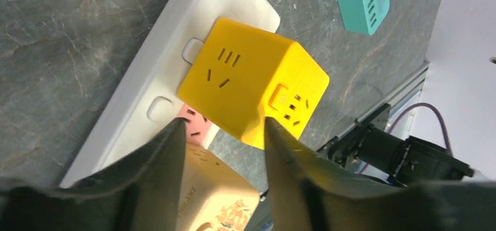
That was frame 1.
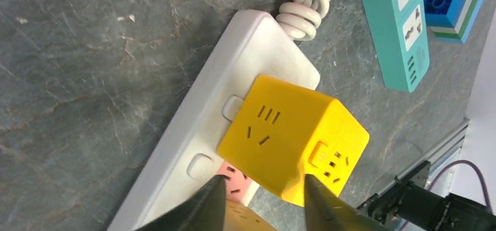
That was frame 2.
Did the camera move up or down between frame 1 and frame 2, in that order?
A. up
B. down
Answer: A.
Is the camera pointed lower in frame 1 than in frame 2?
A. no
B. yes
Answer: B.
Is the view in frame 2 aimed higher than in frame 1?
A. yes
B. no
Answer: A.
